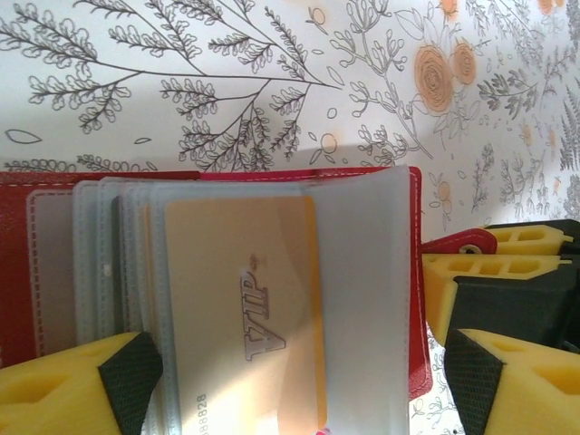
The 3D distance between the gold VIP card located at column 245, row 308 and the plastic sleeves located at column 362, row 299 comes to 3.5 cm.
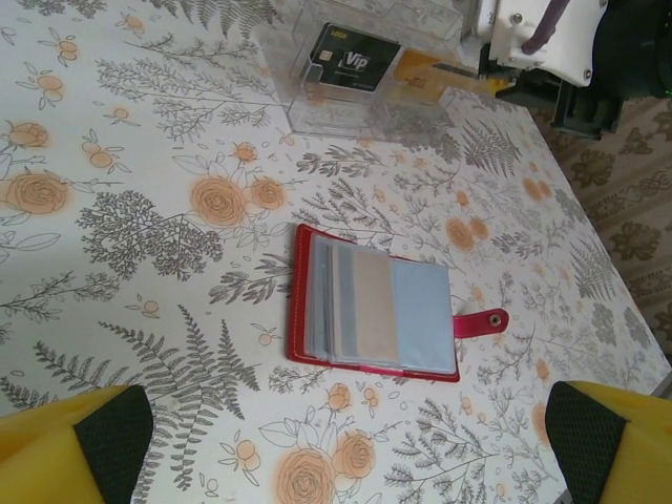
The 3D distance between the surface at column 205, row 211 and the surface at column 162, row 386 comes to 11.9 cm.
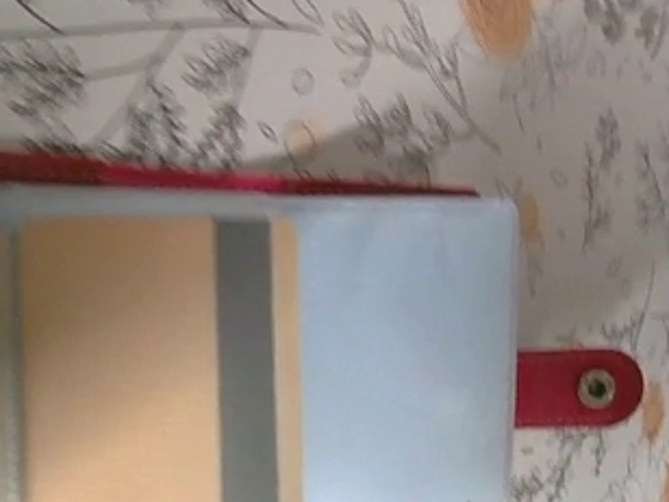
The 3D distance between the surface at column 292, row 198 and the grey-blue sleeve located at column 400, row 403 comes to 4.7 cm.
